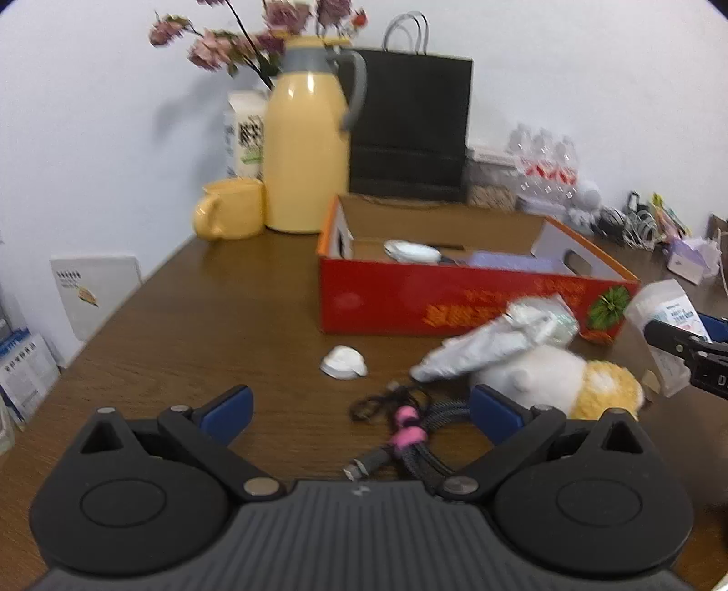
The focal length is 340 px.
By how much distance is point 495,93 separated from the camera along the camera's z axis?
0.611 m

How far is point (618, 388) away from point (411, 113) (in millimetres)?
568

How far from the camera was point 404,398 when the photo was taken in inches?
8.47

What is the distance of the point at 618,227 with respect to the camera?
2.173ft

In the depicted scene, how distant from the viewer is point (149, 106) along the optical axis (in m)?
0.601

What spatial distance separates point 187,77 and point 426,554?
879 mm

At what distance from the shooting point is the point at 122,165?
2.190 ft

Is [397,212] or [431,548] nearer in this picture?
[431,548]

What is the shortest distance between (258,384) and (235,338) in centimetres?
6.2

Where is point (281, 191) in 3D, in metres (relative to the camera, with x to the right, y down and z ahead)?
(-0.121, -0.169, 0.481)

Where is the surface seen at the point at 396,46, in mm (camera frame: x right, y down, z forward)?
(72, -545, 565)

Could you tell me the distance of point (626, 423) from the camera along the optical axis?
7.2 cm

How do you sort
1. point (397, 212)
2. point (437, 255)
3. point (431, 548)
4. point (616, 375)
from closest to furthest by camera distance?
point (431, 548) < point (616, 375) < point (437, 255) < point (397, 212)

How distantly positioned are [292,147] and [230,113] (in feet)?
0.564

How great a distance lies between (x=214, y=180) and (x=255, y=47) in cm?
34.1

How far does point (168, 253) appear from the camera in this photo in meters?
0.799

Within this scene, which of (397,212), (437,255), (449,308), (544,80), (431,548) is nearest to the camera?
(431,548)

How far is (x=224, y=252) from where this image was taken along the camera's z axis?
43.7 cm

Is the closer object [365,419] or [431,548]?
[431,548]

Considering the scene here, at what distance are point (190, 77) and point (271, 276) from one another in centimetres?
60.0

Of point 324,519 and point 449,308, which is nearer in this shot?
point 324,519

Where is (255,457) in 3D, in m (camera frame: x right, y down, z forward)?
(-0.063, 0.091, 0.180)

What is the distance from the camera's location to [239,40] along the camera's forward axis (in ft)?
1.497
